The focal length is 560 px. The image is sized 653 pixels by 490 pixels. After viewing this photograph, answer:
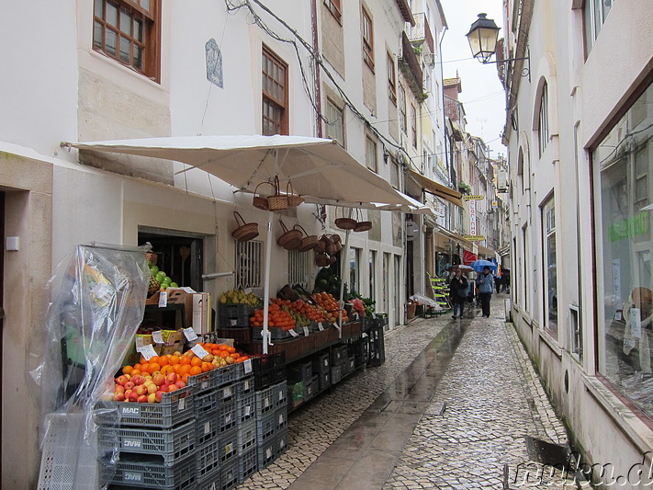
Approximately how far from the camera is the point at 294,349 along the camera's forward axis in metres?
6.95

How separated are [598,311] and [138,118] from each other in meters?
4.84

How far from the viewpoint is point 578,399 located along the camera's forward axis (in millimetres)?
5793

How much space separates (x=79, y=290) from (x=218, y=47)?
4017 mm

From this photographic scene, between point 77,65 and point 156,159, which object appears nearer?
point 77,65

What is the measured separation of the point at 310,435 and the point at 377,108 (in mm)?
11279

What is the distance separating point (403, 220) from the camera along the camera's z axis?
779 inches

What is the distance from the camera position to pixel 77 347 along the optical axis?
4369 mm

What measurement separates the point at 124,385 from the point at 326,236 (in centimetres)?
606

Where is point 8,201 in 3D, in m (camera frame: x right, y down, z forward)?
(-2.53, -0.34, 4.43)

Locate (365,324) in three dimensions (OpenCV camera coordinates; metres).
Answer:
(0.74, 1.49, 10.58)

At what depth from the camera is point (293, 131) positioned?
9739mm

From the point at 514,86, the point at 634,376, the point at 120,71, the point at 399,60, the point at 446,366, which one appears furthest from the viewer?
the point at 399,60

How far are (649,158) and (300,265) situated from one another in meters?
6.79

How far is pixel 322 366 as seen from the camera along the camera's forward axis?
818 centimetres

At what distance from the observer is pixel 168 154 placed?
5.38 m

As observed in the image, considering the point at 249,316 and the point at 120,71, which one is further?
the point at 249,316

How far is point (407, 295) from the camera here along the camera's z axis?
21140 millimetres

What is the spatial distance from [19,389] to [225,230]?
3.43 meters

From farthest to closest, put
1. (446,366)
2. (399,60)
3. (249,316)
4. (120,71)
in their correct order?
(399,60)
(446,366)
(249,316)
(120,71)

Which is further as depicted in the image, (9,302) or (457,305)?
(457,305)

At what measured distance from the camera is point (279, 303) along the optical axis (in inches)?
307

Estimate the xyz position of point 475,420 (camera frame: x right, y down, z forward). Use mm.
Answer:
(1876, 2214, 7172)
